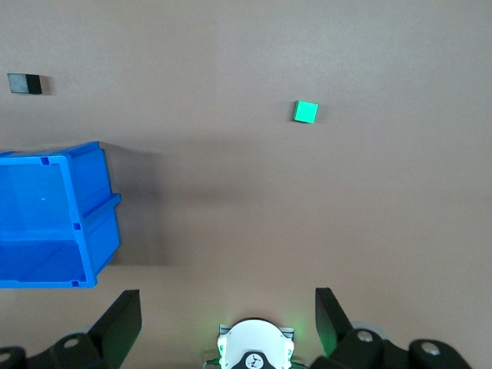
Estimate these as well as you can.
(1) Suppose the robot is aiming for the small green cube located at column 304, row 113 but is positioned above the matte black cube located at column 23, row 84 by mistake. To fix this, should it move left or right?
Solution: Right
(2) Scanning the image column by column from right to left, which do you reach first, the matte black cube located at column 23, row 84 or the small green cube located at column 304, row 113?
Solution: The small green cube
